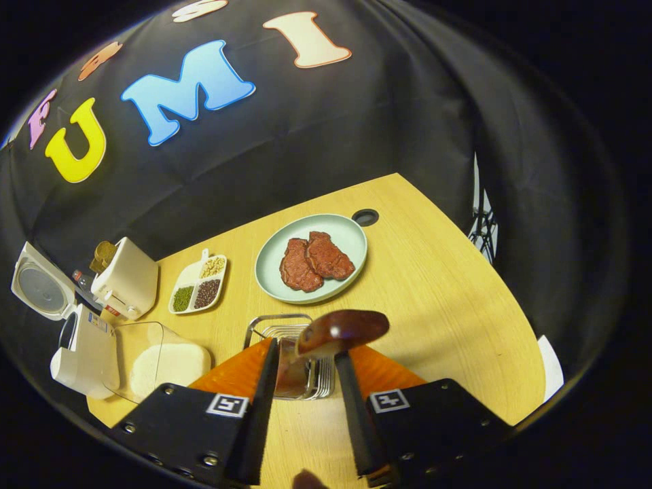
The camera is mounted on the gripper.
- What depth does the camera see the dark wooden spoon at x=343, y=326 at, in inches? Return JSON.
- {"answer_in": 3.0}
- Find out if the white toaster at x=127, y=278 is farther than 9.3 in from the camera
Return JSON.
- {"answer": true}
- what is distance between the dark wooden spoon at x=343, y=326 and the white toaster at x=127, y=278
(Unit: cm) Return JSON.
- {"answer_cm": 54.6}
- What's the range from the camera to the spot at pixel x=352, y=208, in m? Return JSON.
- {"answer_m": 0.454}
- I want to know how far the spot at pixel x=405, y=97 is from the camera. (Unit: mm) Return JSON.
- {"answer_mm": 426}
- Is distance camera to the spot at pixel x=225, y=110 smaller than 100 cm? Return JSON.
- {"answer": true}
